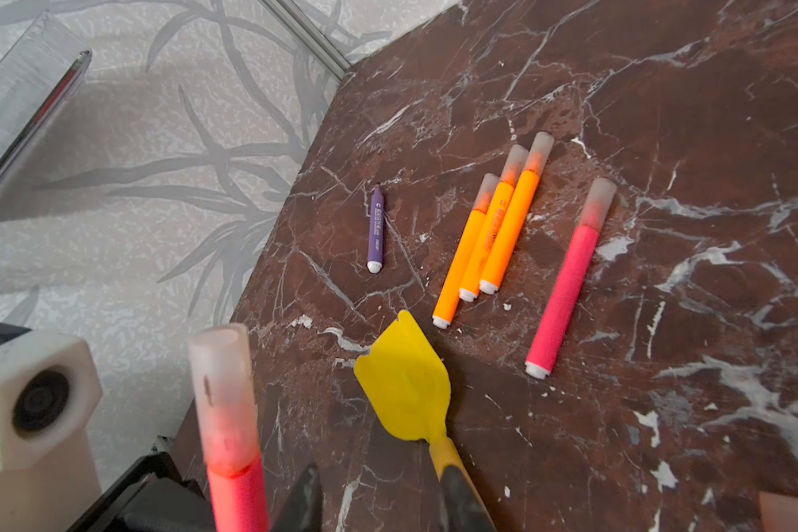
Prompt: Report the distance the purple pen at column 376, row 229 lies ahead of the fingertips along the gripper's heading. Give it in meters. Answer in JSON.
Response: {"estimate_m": 0.338}

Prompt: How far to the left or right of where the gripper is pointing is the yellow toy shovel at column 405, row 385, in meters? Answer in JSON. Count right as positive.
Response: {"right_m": 0.028}

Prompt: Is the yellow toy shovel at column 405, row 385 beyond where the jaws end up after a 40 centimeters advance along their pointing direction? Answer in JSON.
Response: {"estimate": false}

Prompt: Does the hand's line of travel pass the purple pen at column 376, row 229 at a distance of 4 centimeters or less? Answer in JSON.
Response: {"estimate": false}

